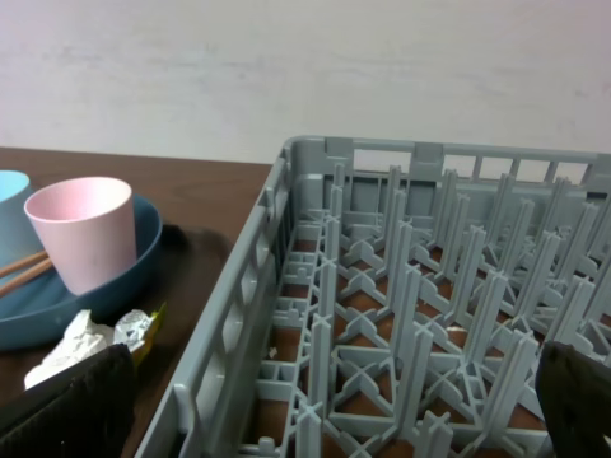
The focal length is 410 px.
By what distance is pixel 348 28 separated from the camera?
0.502 m

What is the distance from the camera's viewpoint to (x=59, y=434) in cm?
7.3

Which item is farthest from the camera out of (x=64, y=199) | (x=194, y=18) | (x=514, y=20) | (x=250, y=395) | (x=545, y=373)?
(x=194, y=18)

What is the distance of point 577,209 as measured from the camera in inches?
14.87

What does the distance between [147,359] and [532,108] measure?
52.2 cm

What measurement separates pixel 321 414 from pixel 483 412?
9.7 cm

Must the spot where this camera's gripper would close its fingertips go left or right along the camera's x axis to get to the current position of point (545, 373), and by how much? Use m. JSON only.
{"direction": "right", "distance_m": 0.049}

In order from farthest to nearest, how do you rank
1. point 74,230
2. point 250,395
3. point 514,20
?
point 514,20
point 74,230
point 250,395

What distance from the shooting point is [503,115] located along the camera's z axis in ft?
1.716

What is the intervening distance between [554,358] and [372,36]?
0.494m

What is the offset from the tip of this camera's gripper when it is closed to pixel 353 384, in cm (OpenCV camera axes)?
(2.6, 6.7, 17.2)

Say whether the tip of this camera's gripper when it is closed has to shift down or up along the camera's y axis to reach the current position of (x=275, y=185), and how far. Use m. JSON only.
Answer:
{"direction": "up", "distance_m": 0.070}

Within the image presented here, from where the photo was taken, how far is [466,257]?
0.321 metres

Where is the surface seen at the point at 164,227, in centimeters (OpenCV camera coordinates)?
(-15.2, -0.2, 45.6)

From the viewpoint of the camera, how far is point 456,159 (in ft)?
1.497

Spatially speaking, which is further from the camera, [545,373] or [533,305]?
[533,305]

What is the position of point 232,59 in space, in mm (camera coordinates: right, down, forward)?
(-95, -222, 542)

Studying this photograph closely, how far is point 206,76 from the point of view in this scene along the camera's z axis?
558 mm

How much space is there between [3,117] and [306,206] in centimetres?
51.1

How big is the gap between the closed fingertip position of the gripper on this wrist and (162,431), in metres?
0.098

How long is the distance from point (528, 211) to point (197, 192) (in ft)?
1.248

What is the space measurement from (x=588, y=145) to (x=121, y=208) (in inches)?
22.18

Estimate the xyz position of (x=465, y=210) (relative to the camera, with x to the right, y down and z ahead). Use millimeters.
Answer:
(146, -17, 369)

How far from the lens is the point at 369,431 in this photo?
0.244m

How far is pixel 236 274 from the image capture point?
0.233m

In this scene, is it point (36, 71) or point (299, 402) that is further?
point (36, 71)

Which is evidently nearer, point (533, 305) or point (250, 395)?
point (250, 395)
